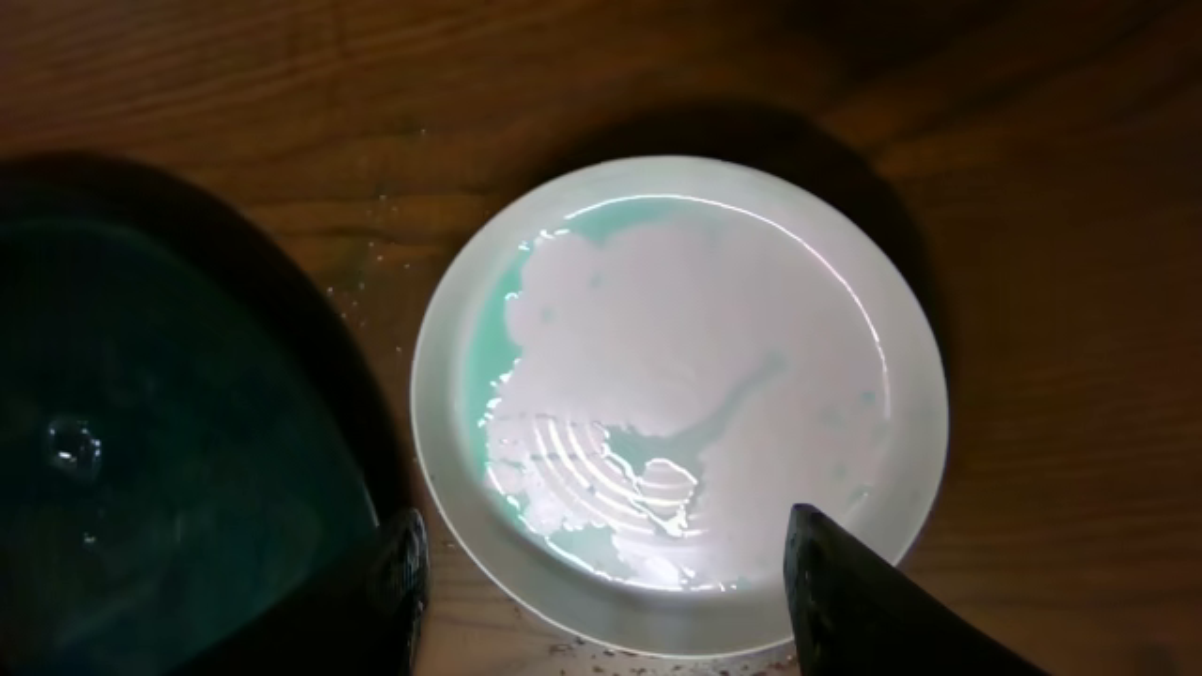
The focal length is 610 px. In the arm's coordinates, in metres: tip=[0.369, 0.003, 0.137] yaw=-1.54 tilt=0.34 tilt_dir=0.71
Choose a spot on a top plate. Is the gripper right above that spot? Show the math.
Top plate: at (678, 372)
Going straight down, the gripper lands at: (677, 369)
Offset right in the picture ≈ 0.000 m
Offset up in the picture ≈ -0.001 m
Picture right, in the arm's axes = (cos(yaw), sin(yaw)) = (cos(-1.54), sin(-1.54)) = (0.031, -1.000)
Picture up, in the arm's axes = (-sin(yaw), cos(yaw)) = (1.000, 0.031)
Move = offset right × picture right + offset up × picture up = 0.000 × (0.031, -1.000) + (-0.001) × (1.000, 0.031) = (-0.001, 0.000) m
Target = tip + move = (0.369, 0.003) + (-0.001, 0.000) = (0.368, 0.003) m
Length of the move = √((-0.001)² + 0.000²) = 0.001 m
Lined up (within 0.02 m)? 0.001 < 0.02, so yes
